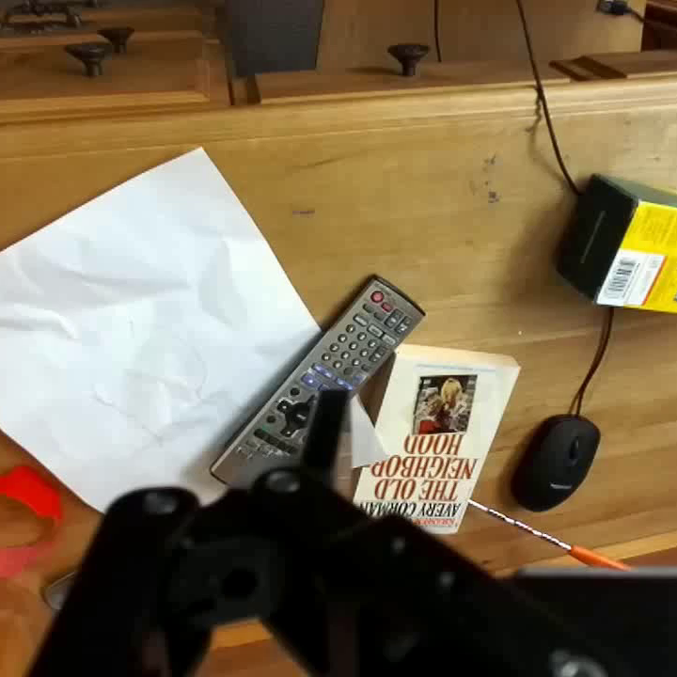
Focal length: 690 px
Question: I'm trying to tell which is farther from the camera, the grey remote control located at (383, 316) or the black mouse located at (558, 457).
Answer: black mouse

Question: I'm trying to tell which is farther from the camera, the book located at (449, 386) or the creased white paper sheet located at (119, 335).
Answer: book

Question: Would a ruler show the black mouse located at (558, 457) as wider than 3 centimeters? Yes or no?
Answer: Yes

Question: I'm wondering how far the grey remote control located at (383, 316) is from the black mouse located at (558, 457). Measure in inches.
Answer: 8.7

